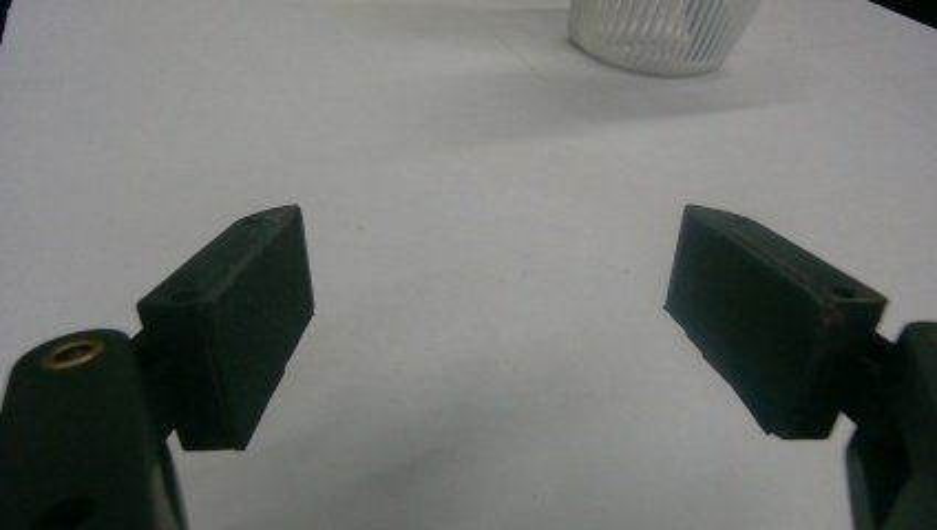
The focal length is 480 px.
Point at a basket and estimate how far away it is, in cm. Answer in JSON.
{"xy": [661, 34], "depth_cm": 30.7}
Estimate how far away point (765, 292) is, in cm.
8.0
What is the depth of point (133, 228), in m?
0.166
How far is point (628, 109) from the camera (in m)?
0.290
